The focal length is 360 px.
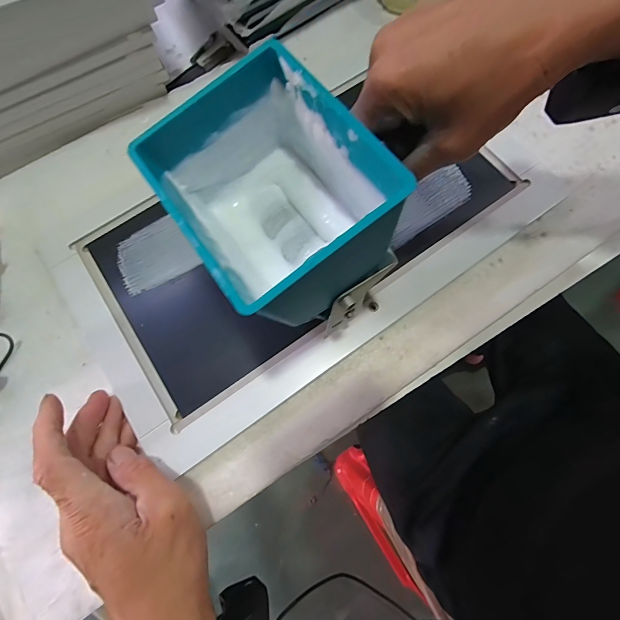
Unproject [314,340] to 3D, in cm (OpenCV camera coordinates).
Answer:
(0.4, 2.4, 29.8)

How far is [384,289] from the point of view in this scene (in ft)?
1.03

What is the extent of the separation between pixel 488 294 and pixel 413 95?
0.20 m

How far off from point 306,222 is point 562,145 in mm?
303

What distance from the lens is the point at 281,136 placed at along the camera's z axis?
0.23 meters

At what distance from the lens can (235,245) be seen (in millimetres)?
229

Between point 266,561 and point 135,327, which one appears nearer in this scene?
point 135,327

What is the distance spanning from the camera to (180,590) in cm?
21.7

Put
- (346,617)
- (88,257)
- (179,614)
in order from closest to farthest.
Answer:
(179,614) → (88,257) → (346,617)

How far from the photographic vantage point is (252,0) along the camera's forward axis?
0.37 metres

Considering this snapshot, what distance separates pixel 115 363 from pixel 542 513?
1.534 feet

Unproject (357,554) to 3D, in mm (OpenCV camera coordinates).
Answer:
(127, 648, 984)

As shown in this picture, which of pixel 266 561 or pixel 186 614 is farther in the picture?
pixel 266 561

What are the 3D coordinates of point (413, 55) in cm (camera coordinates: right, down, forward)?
(5.0, -12.4, 17.5)

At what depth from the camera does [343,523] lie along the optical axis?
1.02m

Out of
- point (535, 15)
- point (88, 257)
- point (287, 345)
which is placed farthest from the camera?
point (88, 257)

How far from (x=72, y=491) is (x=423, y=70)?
29.8 centimetres

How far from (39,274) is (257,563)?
951 millimetres

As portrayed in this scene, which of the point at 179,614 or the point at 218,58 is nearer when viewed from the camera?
the point at 179,614

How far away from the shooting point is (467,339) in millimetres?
312

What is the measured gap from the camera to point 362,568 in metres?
0.97

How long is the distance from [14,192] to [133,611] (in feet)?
1.25

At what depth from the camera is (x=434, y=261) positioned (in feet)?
1.07
